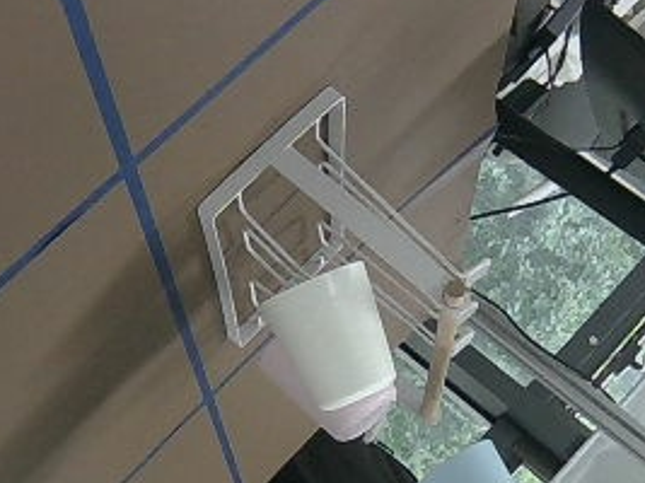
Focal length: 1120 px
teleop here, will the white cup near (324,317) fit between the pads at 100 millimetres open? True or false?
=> true
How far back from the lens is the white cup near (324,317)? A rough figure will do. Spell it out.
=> seven hundred eighteen millimetres
